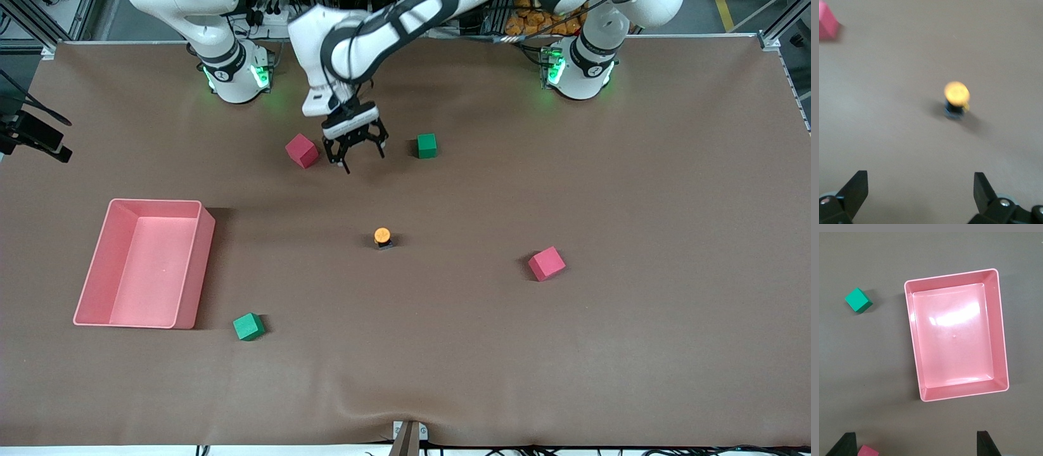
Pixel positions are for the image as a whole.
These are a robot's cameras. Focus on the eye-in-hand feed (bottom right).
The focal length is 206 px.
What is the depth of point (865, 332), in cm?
63.5
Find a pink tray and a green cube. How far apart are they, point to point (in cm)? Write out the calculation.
Pink tray: at (1000, 338), depth: about 55.5 cm
Green cube: at (858, 300), depth: about 57.3 cm
Offset in the image plane: about 40.6 cm
Depth offset = 57.3 - 55.5 = 1.8 cm
Total distance = sqrt(offset in the image plane^2 + depth offset^2) = sqrt(40.6^2 + 1.8^2) = 40.6 cm
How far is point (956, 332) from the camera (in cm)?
63.1
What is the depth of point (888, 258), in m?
0.607
